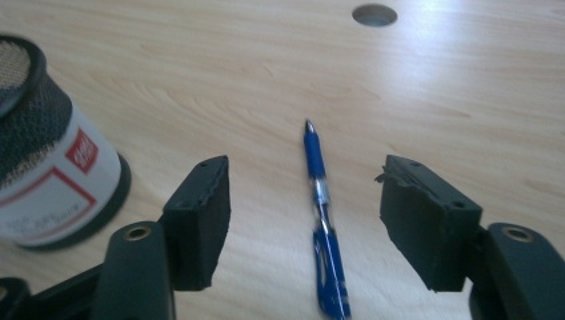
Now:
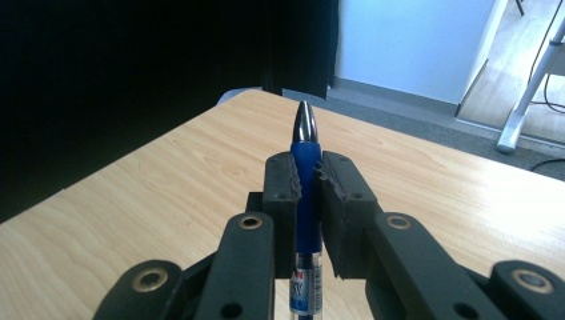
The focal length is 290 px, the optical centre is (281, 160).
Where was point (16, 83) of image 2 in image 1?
out of view
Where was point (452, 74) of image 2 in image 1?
out of view
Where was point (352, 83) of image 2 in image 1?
out of view
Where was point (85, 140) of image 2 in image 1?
out of view
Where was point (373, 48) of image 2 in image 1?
out of view
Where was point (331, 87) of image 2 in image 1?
out of view
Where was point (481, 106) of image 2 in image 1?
out of view
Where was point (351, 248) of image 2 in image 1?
on the gripper
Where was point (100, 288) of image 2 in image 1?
out of view
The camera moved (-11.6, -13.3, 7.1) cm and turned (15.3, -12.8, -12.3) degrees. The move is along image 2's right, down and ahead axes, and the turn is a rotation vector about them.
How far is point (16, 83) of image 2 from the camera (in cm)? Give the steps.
In image 1: out of view, so can't triangulate
Depth by eye ≈ 77.9 cm
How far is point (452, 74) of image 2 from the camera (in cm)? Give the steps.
In image 1: out of view, so can't triangulate
Depth by eye ≈ 147.0 cm
